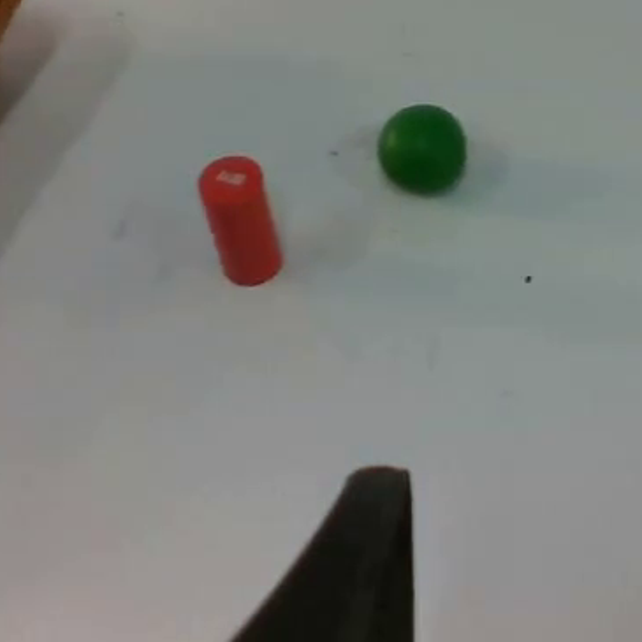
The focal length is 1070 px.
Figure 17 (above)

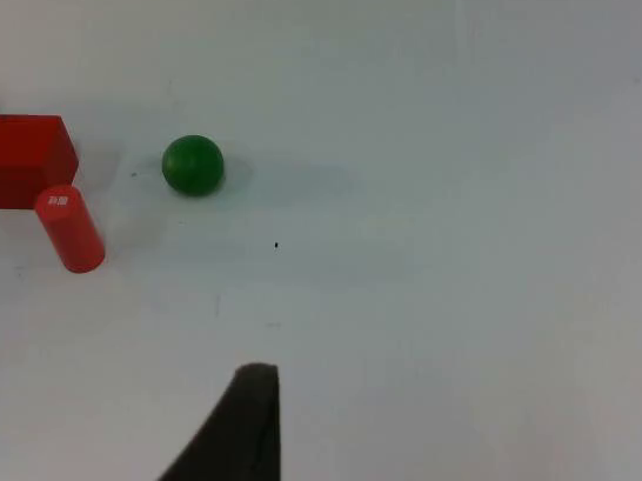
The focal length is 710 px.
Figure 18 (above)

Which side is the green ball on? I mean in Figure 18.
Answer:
left
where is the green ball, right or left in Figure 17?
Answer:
right
